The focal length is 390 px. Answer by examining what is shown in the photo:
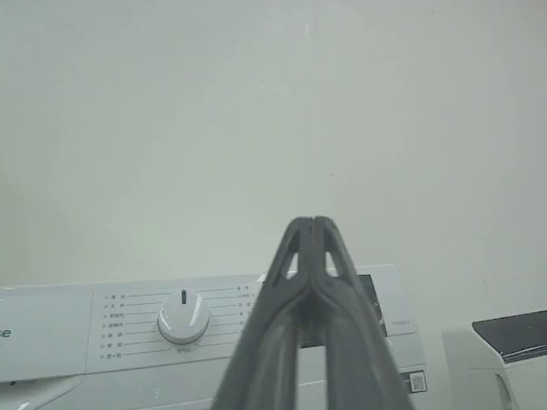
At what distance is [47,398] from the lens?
0.404 m

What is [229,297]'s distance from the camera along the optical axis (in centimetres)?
47.8

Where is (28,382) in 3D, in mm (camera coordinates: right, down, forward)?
(-249, 182, 409)

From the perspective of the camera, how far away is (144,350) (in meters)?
0.436

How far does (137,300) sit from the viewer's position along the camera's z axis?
0.458 m

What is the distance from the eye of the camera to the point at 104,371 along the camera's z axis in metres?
0.421

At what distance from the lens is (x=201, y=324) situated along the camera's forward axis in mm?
446

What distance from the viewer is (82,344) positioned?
42.8cm

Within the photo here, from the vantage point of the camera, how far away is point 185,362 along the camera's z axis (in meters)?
0.437

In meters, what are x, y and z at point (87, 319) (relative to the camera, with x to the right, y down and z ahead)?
(-0.203, 0.126, 0.440)

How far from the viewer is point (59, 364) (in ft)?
1.368

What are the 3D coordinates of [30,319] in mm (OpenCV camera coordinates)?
(-258, 122, 431)
